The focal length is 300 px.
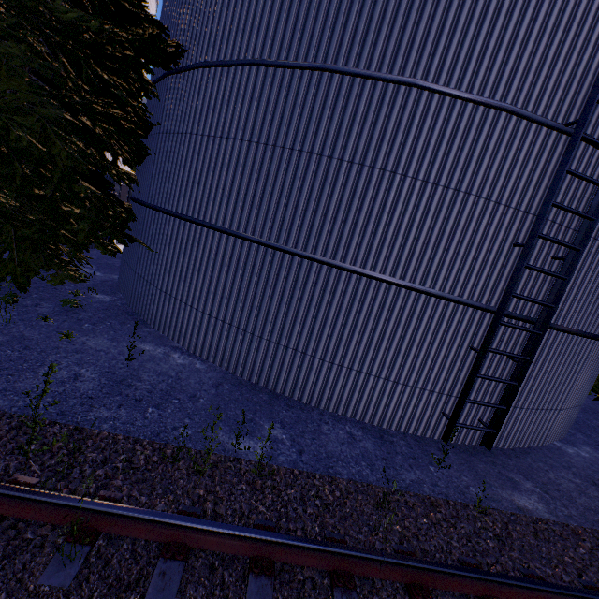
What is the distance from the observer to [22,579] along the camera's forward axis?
2199mm

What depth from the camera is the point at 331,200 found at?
17.5ft

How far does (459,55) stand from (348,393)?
5.94m

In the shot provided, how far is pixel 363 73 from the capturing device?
4895 mm

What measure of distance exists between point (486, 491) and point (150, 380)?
5.93 metres

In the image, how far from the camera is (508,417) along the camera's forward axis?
6254 mm

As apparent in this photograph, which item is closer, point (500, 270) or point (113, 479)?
point (113, 479)

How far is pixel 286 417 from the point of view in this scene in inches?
209

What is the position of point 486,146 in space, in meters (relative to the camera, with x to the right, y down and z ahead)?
(3.03, -2.48, 4.86)

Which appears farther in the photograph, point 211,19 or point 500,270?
point 211,19

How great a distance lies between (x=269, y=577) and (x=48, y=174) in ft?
27.2

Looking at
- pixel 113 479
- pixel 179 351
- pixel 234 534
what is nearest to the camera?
pixel 234 534

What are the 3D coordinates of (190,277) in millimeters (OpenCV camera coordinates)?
(-2406, -485, 6609)

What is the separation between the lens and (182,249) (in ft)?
22.1

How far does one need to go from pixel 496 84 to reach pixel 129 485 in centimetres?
735

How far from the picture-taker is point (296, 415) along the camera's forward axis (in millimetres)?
5480

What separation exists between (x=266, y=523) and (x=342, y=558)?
0.80 m

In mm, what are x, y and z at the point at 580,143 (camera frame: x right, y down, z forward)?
(4633, -2567, 4934)

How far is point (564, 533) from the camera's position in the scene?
4.37 metres

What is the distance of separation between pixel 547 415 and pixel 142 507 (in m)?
8.06

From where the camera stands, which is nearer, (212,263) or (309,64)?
(309,64)

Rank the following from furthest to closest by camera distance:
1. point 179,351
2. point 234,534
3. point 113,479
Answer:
point 179,351
point 113,479
point 234,534

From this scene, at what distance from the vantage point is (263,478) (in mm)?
3773
